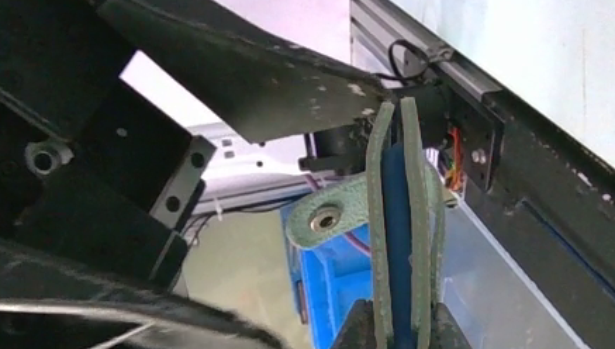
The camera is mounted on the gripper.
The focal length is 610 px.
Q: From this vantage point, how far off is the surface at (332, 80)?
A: 18.8 cm
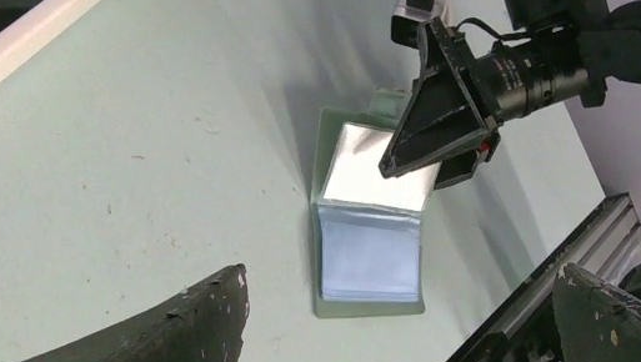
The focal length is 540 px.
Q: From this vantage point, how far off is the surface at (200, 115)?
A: 38.1 cm
